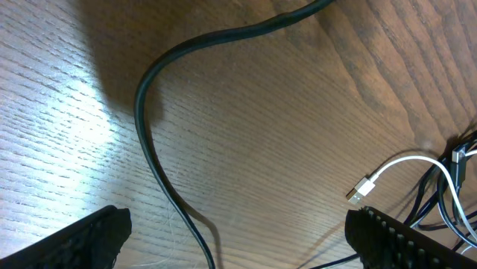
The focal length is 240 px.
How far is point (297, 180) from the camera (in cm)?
19.1
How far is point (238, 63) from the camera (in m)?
0.133
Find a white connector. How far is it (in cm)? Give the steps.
Pixel: (365, 186)
Endpoints: (349, 201), (370, 181)
Size in pixels = sqrt((370 - 349)**2 + (201 - 181)**2) = 29 px
Physical size ~ 2.7 cm
Depth = focal length * physical size / size in pixels = 240 * 2.7 / 29 = 22.3 cm
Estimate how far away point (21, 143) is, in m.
0.120
